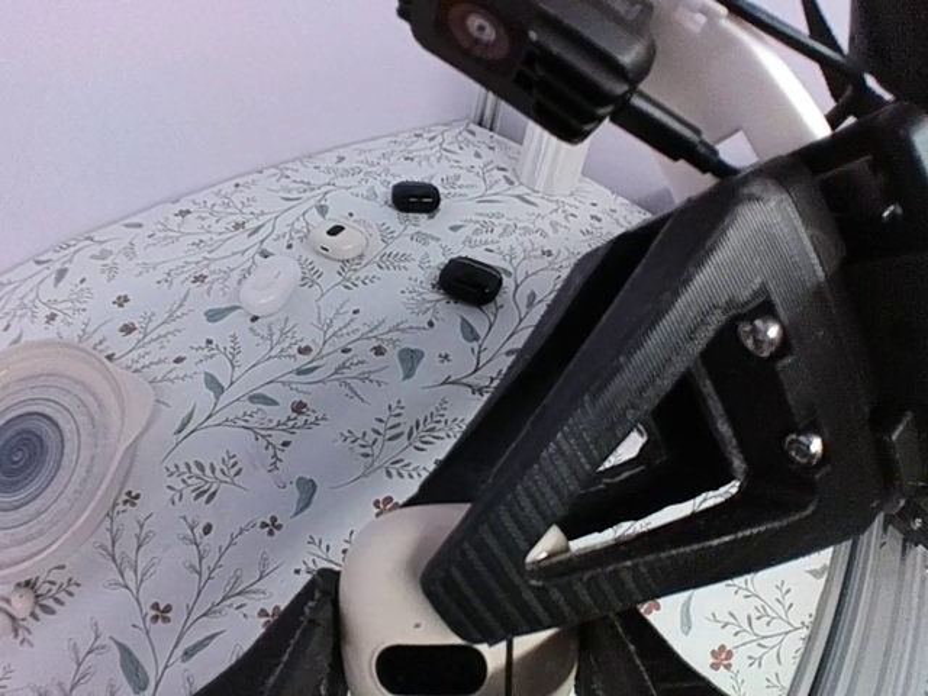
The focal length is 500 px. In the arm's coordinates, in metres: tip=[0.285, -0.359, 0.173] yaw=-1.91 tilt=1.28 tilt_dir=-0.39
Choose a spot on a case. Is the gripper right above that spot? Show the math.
Case: at (415, 580)
Going straight down, the gripper lands at: (460, 590)
Gap right in the image ~ -0.012 m
Gap up in the image ~ -0.005 m (measured in the arm's xy plane; from this camera angle, the point appears above the landing spot)
Image right, in the arm's axes = (cos(yaw), sin(yaw)) = (cos(-1.91), sin(-1.91)) = (-0.333, -0.943)
Image up, in the arm's axes = (-sin(yaw), cos(yaw)) = (0.943, -0.333)
Move = gap right * image right + gap up * image up = -0.012 * (-0.333, -0.943) + (-0.005) * (0.943, -0.333) = (-0.001, 0.013) m
Goal = tip + move = (0.285, -0.359) + (-0.001, 0.013) = (0.284, -0.346) m
Distance to move = sqrt((-0.001)**2 + 0.013**2) = 0.013 m
Lined up (within 0.02 m)? 0.013 < 0.02, so yes
